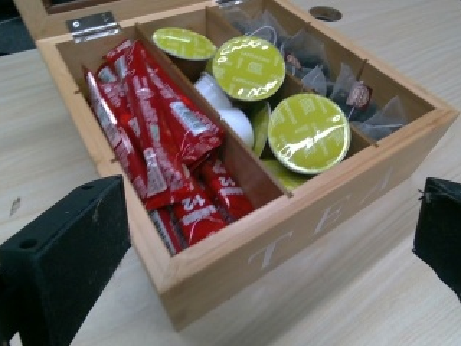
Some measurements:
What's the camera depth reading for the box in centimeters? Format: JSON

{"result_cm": 14.5}

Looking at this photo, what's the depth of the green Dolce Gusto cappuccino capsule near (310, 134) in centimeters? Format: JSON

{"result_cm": 19.9}

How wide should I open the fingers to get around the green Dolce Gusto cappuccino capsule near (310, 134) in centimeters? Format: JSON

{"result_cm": 5.2}

